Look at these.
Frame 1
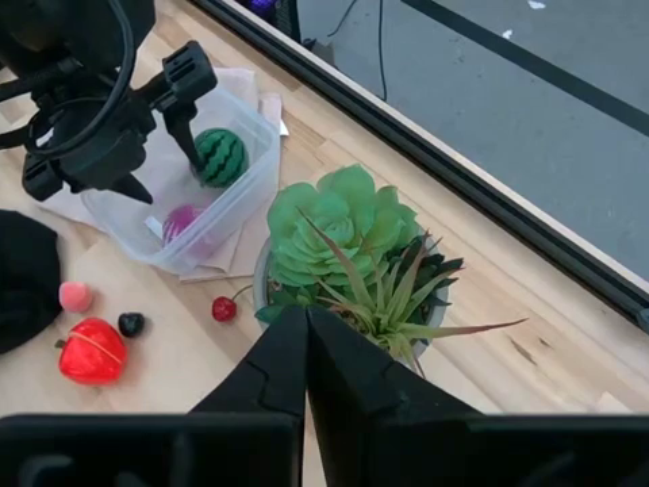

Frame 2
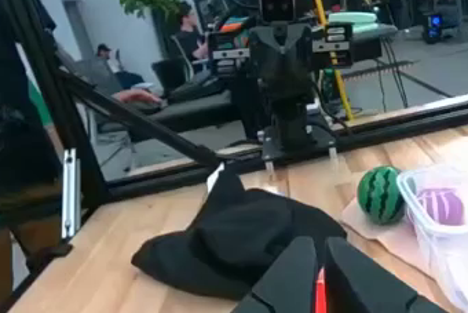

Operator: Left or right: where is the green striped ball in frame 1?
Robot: left
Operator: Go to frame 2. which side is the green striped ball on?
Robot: right
